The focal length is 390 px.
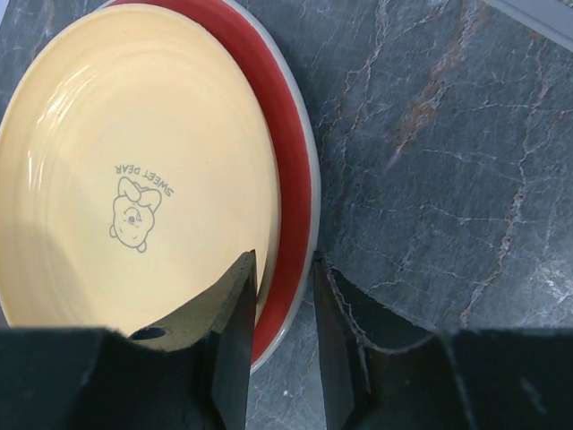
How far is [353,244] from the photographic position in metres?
0.170

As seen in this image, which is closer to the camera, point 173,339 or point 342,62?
point 173,339

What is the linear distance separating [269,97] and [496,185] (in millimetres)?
92

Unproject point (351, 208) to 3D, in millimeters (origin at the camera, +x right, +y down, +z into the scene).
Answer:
(29, -3, 171)

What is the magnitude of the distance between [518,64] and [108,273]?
0.218 meters

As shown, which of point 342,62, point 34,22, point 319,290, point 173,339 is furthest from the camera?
point 34,22

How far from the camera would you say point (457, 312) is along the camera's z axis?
15.0 cm

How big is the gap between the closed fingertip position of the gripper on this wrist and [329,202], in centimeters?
4.0

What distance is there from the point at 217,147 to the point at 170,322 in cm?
11.1

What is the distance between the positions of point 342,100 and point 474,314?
0.104 m

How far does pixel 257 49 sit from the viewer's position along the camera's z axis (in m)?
0.152

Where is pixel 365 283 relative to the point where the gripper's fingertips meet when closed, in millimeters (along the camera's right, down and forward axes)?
(35, 12, 18)

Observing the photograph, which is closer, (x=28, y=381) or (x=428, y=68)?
(x=28, y=381)

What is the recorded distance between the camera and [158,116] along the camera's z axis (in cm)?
19.5

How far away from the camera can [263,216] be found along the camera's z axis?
0.530ft

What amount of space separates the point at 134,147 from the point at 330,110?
10.5cm

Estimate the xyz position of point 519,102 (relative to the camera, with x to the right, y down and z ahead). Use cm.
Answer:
(8.5, -4.1, 14.0)

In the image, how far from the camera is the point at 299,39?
0.601ft

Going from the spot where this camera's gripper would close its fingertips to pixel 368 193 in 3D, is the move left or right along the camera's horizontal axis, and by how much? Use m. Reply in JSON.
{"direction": "right", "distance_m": 0.036}

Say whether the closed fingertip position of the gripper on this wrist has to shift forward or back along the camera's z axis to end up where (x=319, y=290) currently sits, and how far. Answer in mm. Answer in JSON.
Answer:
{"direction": "back", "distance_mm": 37}

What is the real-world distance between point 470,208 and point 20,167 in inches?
9.49

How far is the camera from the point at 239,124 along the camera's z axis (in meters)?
0.167

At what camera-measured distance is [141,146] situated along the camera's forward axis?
7.99 inches

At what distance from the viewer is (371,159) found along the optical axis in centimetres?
16.6

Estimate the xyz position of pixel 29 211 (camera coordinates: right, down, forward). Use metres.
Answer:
(-0.154, -0.002, 0.230)

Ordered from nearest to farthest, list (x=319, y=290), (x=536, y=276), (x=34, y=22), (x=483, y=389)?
(x=483, y=389) → (x=319, y=290) → (x=536, y=276) → (x=34, y=22)

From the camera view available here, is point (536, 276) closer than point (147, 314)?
Yes
